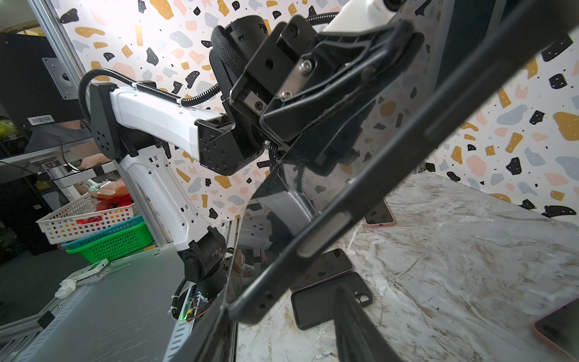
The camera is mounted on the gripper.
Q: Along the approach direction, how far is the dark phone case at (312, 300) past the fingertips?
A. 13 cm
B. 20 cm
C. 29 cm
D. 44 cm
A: B.
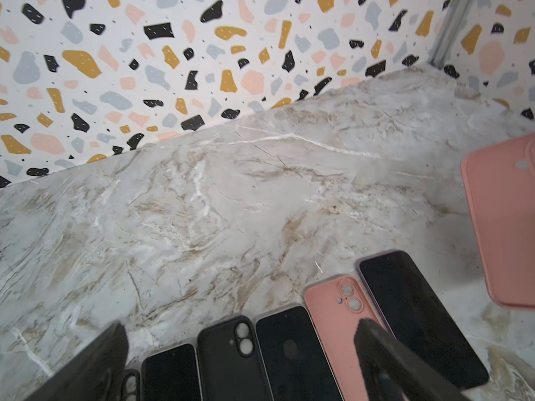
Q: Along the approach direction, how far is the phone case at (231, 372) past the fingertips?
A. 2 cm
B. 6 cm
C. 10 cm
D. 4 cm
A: C.
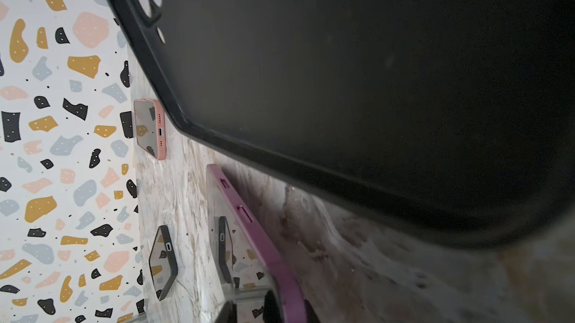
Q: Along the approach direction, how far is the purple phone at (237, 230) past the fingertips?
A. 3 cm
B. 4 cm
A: B.
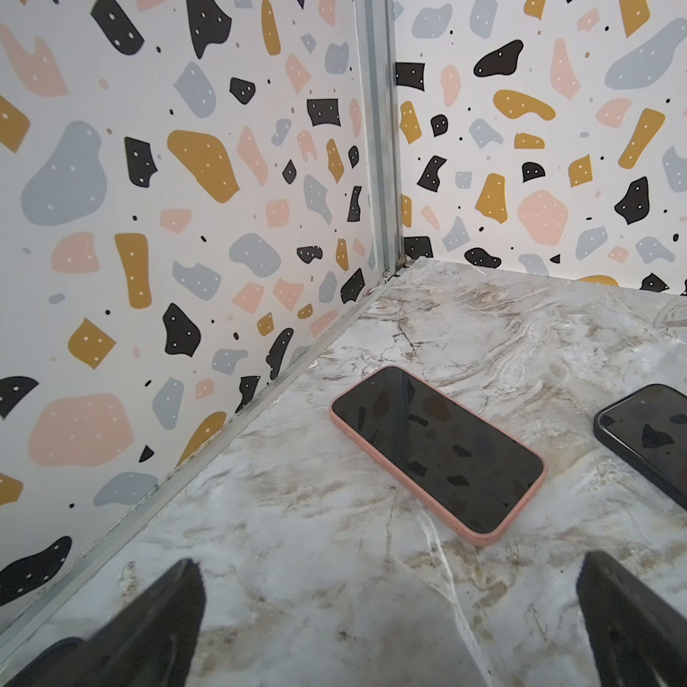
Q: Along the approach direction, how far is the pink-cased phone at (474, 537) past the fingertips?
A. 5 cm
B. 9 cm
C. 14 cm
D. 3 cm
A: B.
